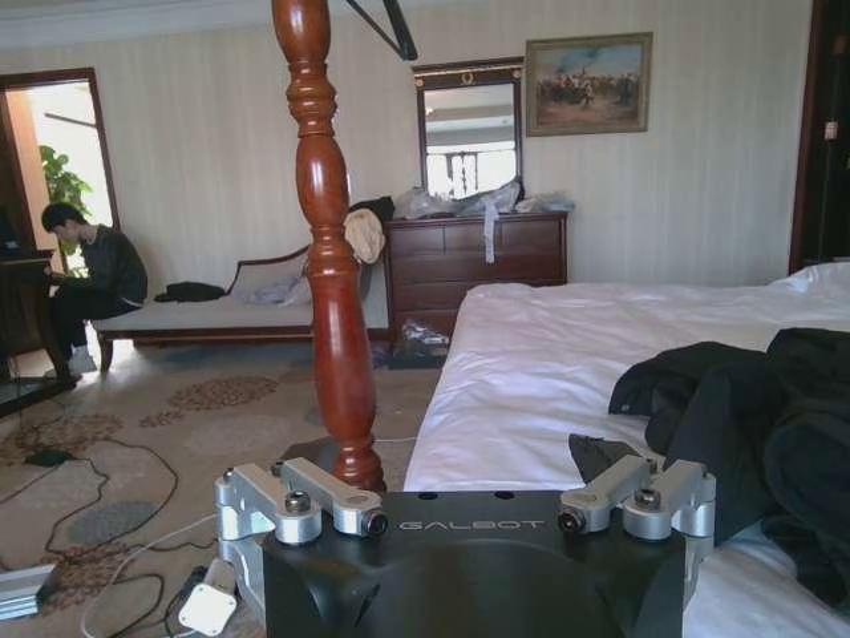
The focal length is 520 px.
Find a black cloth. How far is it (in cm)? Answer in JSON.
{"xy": [75, 305], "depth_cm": 321.0}
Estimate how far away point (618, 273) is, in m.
3.760
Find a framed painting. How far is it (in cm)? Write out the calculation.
Position in the image: (586, 83)
Opposite edges: (526, 87), (649, 82)
Size in the image = √((649 - 526)² + (87 - 82)²) = 123 px
Real size ≈ 81.7 cm
Depth = focal length × real size / size in the image = 520 × 81.7 / 123 = 345.4 cm
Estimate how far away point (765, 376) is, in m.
0.457
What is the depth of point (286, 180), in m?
3.879
